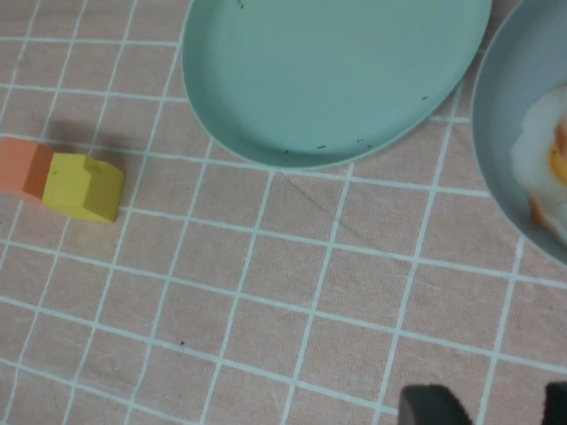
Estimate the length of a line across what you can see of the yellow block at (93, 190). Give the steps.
True size ≈ 4.8 cm
Opposite edges: (47, 178), (120, 197)
Size in pixels = √((120 - 47)² + (197 - 178)²) = 75 px
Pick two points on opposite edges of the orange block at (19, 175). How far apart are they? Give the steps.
True size ≈ 3.8 cm
Opposite edges: (13, 195), (30, 141)
Size in pixels = √((30 - 13)² + (195 - 141)²) = 57 px
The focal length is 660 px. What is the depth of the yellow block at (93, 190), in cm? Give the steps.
Distance = focal length × true size / size in pixels = 660 × 4.8 / 75 = 42.2 cm
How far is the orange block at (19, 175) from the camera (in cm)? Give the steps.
Distance = focal length × true size / size in pixels = 660 × 3.8 / 57 = 44.0 cm
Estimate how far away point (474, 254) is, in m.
0.340
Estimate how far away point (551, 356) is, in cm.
31.4
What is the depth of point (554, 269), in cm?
32.2
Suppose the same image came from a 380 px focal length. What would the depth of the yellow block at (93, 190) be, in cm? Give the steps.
Distance = focal length × true size / size in pixels = 380 × 4.8 / 75 = 24.3 cm
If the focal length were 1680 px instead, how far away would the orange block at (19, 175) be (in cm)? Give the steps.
Distance = focal length × true size / size in pixels = 1680 × 3.8 / 57 = 112.0 cm
